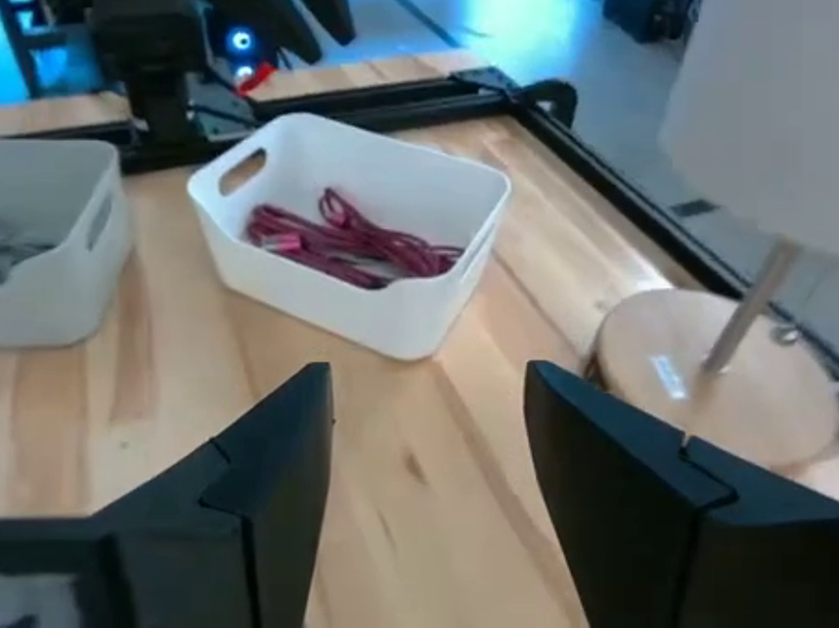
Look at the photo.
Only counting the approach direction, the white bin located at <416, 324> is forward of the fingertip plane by 23.8 cm.
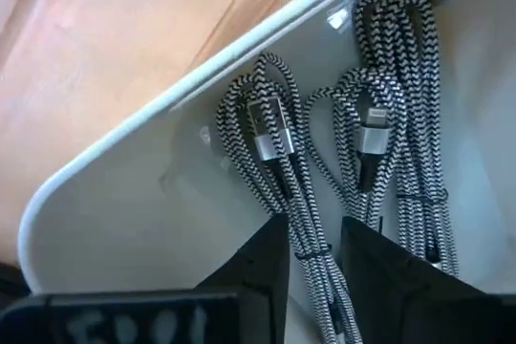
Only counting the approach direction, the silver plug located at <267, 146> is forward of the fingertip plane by 2.0 cm.
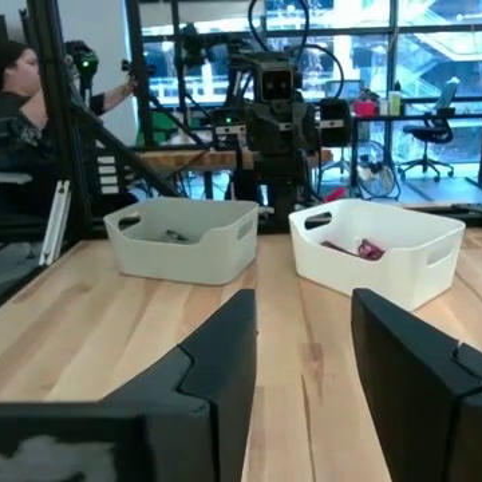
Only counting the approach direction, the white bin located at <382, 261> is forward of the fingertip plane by 33.5 cm.
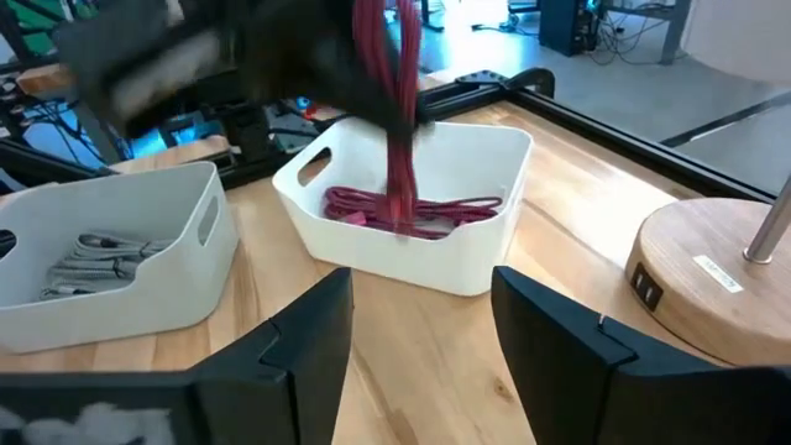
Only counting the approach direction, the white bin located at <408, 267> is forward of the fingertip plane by 18.8 cm.
